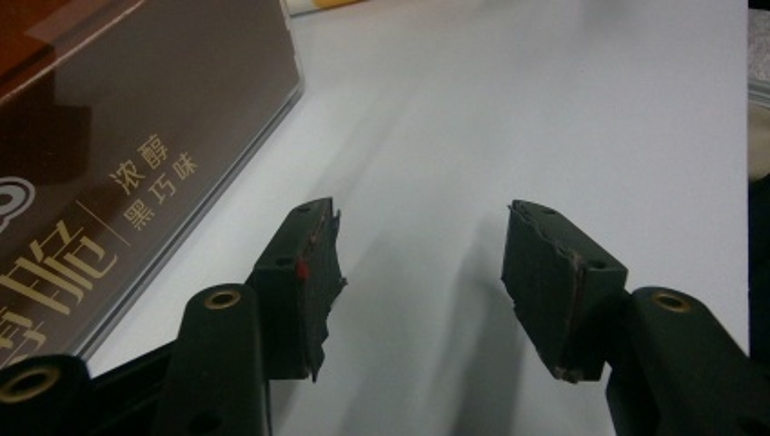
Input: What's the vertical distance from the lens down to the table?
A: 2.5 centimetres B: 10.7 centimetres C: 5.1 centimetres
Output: B: 10.7 centimetres
